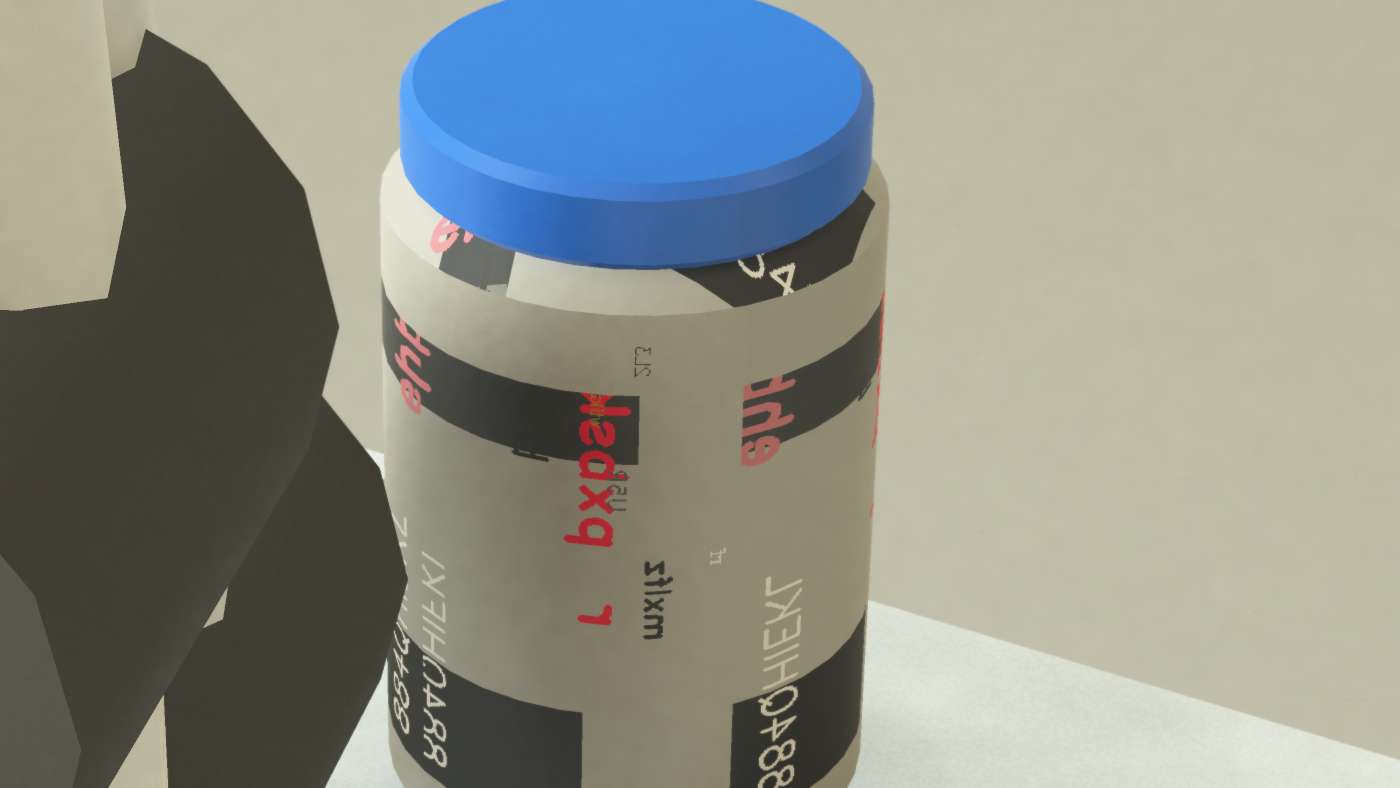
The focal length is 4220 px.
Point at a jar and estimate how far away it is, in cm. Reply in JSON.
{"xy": [631, 397], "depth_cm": 65.2}
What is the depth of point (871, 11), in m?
2.989
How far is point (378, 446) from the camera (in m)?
2.464
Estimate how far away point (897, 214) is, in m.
2.727
